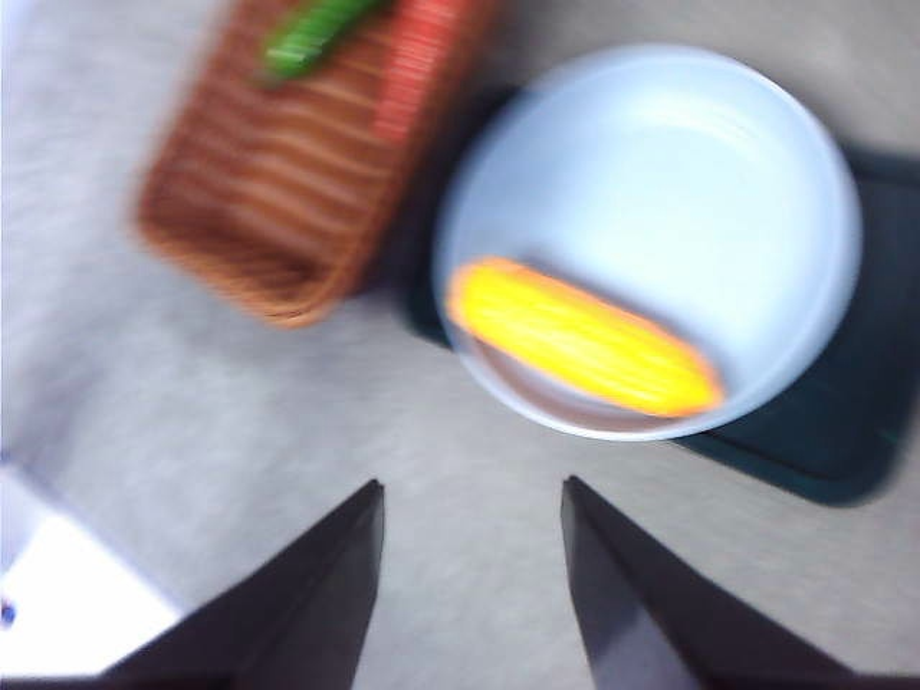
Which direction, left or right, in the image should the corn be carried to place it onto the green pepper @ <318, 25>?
left
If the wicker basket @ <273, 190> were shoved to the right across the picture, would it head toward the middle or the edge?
the middle
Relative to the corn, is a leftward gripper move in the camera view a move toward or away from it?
away from
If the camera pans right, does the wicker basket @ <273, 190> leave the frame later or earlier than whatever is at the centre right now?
earlier
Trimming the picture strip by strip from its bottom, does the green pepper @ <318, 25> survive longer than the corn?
yes
